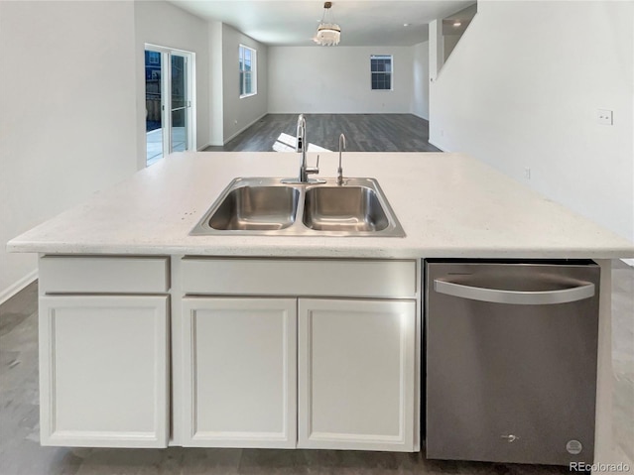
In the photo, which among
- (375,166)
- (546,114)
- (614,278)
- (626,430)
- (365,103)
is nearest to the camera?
(626,430)

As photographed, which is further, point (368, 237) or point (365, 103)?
point (365, 103)

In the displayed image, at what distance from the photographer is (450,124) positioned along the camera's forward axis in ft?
27.7

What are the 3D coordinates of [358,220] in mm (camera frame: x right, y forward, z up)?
(175, 2070, 71)

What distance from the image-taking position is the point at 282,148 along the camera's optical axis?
31.1ft

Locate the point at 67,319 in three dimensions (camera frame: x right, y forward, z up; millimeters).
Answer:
(-701, 1391, -232)

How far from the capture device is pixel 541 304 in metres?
1.32

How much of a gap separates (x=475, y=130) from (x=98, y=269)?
21.6ft

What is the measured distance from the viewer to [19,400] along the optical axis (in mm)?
1944

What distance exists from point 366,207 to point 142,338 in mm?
1042

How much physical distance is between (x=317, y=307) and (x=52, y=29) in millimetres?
3095

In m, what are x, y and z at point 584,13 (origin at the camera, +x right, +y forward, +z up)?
(2.11, 3.90, 1.77)

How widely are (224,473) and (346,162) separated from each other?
5.51ft

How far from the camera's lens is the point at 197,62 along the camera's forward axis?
9.22 metres

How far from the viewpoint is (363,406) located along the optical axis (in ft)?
4.69

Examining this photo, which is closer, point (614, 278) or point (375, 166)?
point (375, 166)

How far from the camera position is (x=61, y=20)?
345 centimetres

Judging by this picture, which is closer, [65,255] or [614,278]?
[65,255]

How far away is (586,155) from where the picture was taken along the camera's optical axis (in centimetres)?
397

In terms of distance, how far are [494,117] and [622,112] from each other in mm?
2874

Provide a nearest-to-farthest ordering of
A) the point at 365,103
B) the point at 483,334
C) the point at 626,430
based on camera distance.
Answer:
1. the point at 483,334
2. the point at 626,430
3. the point at 365,103

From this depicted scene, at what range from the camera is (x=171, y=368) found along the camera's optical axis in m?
1.43

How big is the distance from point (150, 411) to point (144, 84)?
5.92 m
